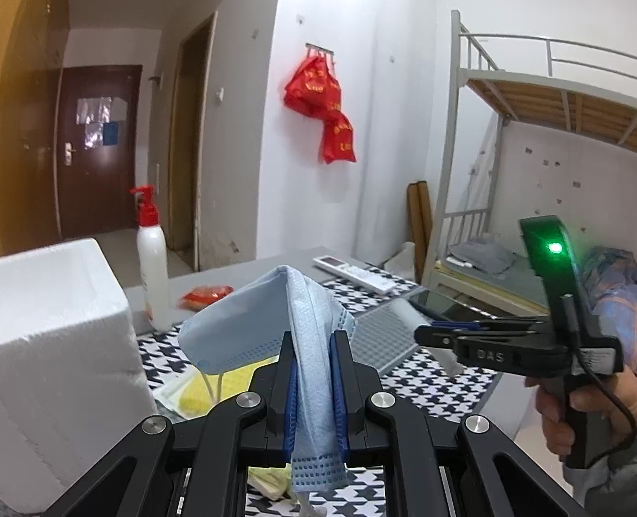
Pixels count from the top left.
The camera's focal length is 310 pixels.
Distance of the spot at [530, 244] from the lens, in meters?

approximately 0.16 m

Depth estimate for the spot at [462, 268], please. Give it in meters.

approximately 1.54 m

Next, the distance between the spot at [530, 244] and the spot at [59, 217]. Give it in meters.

approximately 4.05 m

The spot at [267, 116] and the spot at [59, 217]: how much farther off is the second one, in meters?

approximately 1.28 m

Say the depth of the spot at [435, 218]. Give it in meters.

approximately 1.52 m

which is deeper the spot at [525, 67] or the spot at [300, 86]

the spot at [525, 67]

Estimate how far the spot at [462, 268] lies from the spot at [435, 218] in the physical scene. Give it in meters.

approximately 0.31 m

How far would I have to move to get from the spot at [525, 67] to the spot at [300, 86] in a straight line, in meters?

approximately 1.69 m

